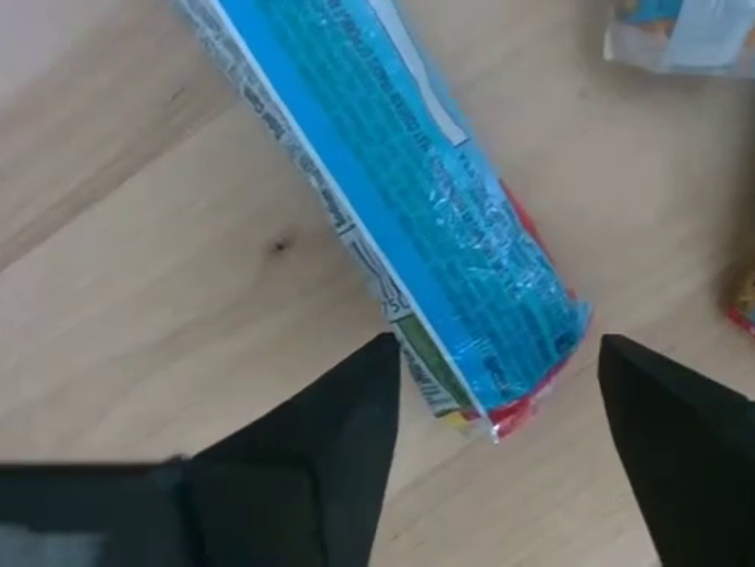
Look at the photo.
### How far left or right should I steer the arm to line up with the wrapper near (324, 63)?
0.031 metres left

